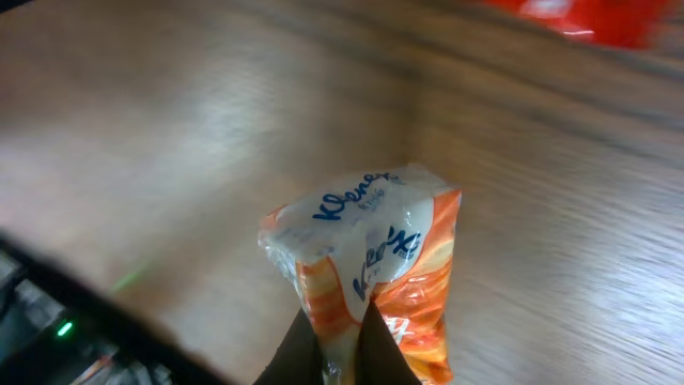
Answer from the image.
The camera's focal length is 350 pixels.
Query: Pick the nearer of the surface at (674, 158) and the surface at (302, 33).
Result: surface at (674, 158)
Query: Which is at less depth: the surface at (56, 271) or the surface at (393, 132)?
Result: surface at (393, 132)
Query: I'd like the distance from the camera to the surface at (470, 194). (in m) Digits only.
Result: 0.121
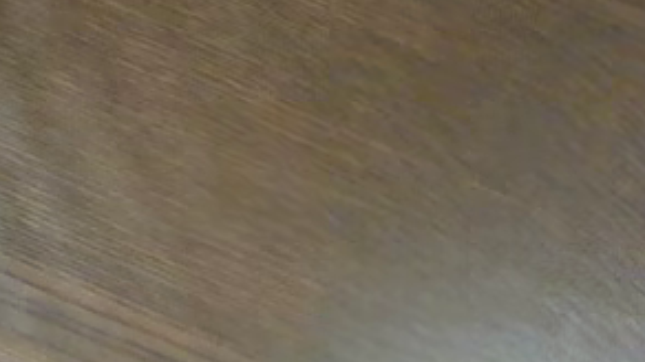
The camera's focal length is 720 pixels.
Query: I'd like the distance from the camera to the surface at (319, 144). (in m) Digits only.
Result: 0.223
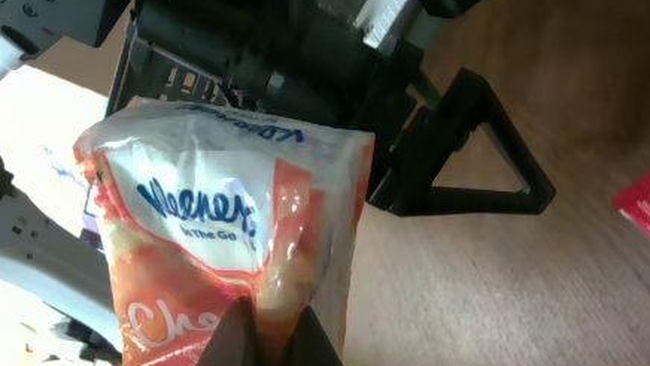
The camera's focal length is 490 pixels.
Query: I'd like the distance from the camera to the surface at (106, 305). (in m) Digits only.
Result: 0.413
